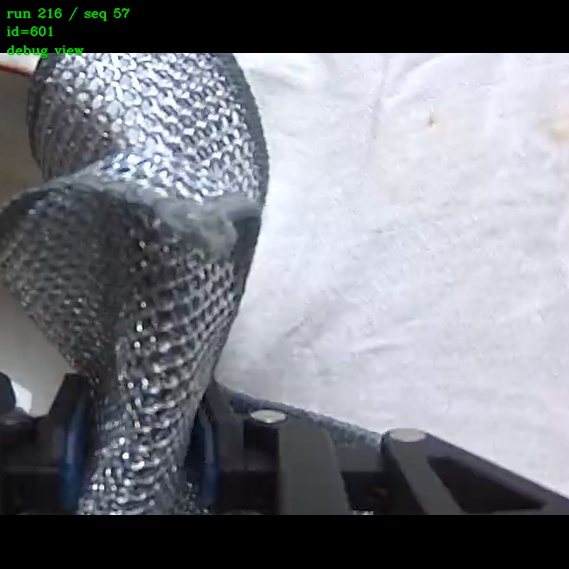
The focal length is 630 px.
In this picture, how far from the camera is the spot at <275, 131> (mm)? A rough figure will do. 186mm
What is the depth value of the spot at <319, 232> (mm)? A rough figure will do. 170mm
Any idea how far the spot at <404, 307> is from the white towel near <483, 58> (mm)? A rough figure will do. 76mm
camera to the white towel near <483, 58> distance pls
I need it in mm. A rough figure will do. 170mm
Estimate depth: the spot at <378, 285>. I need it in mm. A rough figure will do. 158mm
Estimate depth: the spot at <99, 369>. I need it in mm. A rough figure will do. 102mm
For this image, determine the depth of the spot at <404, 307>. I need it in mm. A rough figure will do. 154mm
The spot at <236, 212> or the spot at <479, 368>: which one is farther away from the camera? The spot at <479, 368>
